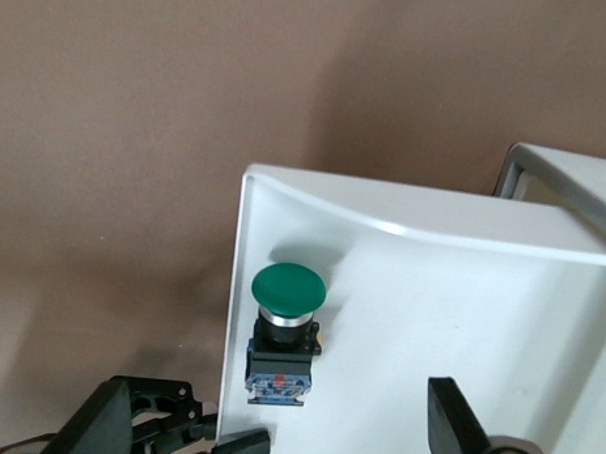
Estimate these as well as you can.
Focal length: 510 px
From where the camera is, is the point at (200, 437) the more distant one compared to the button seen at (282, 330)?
yep
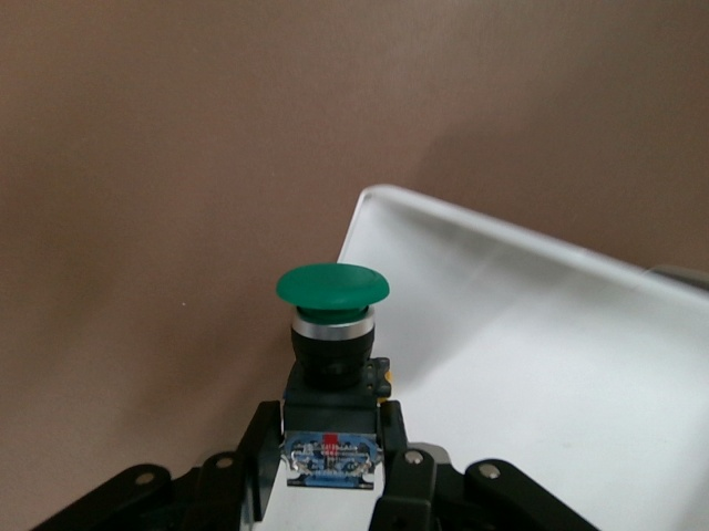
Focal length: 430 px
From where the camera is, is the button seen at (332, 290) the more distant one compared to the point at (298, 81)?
nope
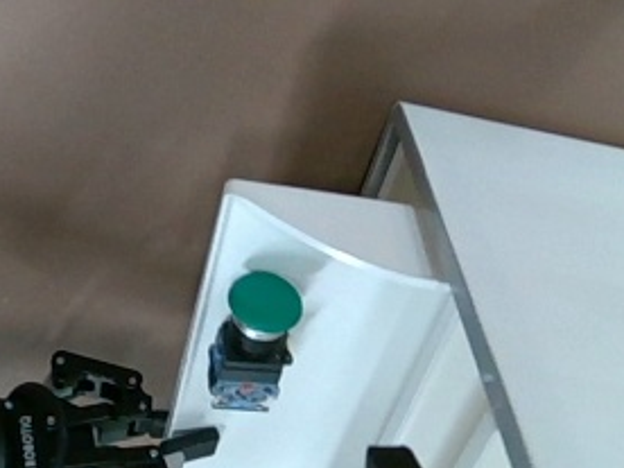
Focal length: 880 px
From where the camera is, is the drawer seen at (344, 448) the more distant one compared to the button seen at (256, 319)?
yep
